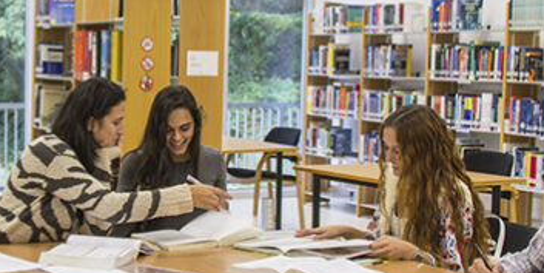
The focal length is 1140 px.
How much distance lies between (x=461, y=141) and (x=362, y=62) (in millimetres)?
1385

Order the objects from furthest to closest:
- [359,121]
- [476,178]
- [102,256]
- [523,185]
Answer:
[359,121] → [523,185] → [476,178] → [102,256]

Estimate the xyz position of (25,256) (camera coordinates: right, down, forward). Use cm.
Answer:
(-77, 38, 354)

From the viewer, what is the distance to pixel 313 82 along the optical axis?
11310 mm

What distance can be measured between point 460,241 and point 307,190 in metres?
7.31

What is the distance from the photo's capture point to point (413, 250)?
143 inches

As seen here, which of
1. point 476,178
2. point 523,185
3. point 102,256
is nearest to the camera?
point 102,256

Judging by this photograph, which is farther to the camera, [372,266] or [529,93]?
[529,93]

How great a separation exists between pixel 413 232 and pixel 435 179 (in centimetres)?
19

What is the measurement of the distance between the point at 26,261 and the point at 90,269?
0.25 metres

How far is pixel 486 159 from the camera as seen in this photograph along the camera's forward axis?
7258 millimetres

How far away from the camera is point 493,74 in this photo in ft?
29.1

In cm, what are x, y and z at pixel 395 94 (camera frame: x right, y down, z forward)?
(105, -35, 991)

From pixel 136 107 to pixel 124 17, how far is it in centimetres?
53

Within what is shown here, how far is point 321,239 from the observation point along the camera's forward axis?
3801 millimetres

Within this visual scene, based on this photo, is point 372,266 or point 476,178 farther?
point 476,178

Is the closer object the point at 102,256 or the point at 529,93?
the point at 102,256

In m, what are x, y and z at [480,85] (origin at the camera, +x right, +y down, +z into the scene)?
(1.71, -0.41, 9.58)

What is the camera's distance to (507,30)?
8713mm

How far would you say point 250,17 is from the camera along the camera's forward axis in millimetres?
11468

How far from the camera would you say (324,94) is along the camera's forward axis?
36.0ft

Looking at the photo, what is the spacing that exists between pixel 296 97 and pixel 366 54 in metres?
1.61

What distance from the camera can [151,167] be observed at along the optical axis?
14.8ft
